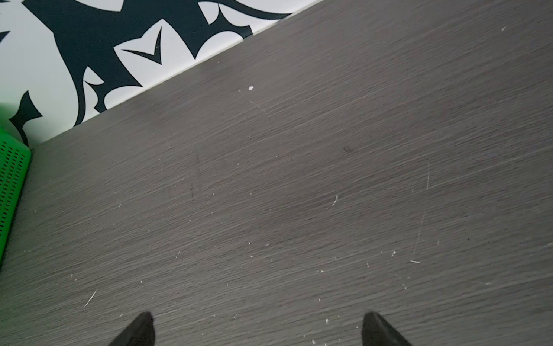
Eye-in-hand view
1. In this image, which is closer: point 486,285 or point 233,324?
Point 486,285 is in front.
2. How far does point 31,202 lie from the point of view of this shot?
Looks like 42.9 centimeters.
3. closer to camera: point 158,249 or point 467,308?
Point 467,308 is in front.
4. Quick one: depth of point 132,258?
Depth: 31.6 centimeters.
